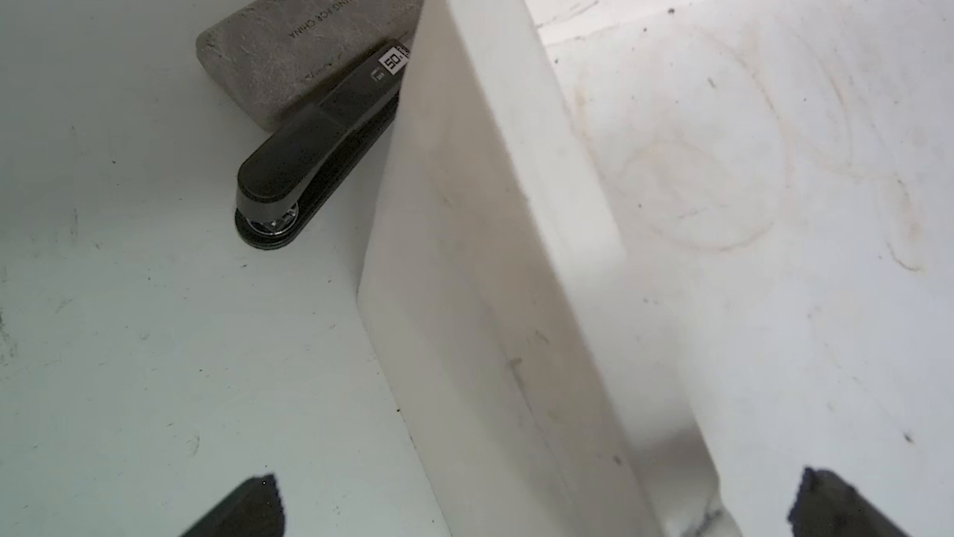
* **est. length of the black stapler:** 15.1 centimetres
* **the grey case observed depth:** 34.2 centimetres
* **depth of the black stapler:** 29.9 centimetres
